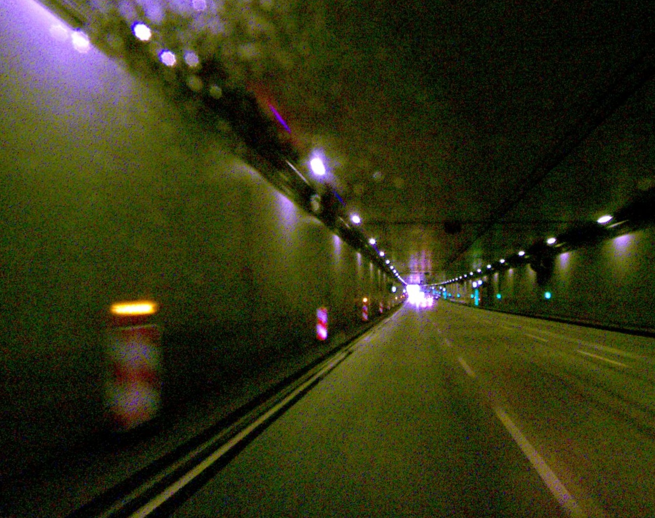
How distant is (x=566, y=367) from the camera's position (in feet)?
34.7

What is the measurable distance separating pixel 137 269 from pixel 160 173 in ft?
4.59

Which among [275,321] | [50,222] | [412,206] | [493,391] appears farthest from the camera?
[412,206]

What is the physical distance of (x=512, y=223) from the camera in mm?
21770

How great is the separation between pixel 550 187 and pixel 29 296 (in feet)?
45.6

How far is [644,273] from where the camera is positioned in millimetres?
17819

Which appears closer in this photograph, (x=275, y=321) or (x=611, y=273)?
(x=275, y=321)

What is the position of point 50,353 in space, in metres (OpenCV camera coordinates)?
(-2.46, 0.89, 5.04)

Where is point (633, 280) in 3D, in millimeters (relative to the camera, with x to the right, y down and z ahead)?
(12896, 805, 18731)

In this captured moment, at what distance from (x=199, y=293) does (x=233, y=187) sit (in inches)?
97.7

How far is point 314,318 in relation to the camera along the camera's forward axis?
16.4 metres

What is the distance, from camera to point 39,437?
477 centimetres

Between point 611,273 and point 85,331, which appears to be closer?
point 85,331

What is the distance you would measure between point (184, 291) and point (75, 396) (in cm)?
255

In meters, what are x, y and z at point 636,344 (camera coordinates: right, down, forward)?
(10.29, 2.79, 14.63)

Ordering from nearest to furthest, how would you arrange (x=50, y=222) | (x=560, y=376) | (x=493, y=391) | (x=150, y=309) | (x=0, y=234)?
1. (x=0, y=234)
2. (x=50, y=222)
3. (x=150, y=309)
4. (x=493, y=391)
5. (x=560, y=376)

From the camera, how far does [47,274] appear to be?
507 centimetres

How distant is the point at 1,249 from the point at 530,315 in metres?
36.2

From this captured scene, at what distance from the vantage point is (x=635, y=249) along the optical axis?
18608 millimetres

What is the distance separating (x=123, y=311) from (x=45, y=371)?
1304mm

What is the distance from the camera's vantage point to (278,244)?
12495mm

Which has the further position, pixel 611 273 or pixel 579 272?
pixel 579 272

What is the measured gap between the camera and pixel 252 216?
1066 cm
